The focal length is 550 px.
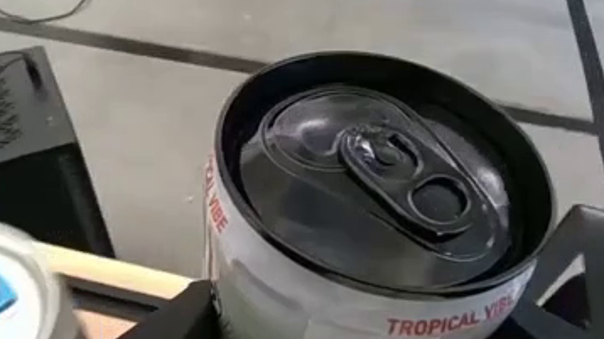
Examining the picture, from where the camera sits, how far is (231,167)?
0.085 m

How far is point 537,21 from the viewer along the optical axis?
6.906ft

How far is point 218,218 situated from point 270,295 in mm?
14

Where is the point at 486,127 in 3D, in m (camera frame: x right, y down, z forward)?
(0.033, -0.007, 0.098)

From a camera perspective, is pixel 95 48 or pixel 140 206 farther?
pixel 95 48

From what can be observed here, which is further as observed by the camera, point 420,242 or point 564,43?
point 564,43

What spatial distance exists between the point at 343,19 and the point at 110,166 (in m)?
1.024

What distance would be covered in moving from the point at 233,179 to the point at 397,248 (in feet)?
0.088

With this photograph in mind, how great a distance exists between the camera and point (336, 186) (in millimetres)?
85

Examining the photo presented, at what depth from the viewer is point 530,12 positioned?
2.141 meters

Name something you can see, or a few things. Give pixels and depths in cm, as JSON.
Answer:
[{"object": "upright can", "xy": [365, 312], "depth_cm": 7.2}]

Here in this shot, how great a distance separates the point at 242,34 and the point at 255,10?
0.524 feet

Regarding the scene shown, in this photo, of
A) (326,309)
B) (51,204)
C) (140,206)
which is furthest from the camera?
(140,206)

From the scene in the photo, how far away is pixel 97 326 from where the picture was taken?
25.0 cm

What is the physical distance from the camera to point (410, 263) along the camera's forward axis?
7.8 cm

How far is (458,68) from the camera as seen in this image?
1.860 m

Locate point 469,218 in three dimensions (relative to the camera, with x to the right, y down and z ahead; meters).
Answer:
(0.026, 0.008, 0.084)

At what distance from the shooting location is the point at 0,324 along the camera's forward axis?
0.111 m
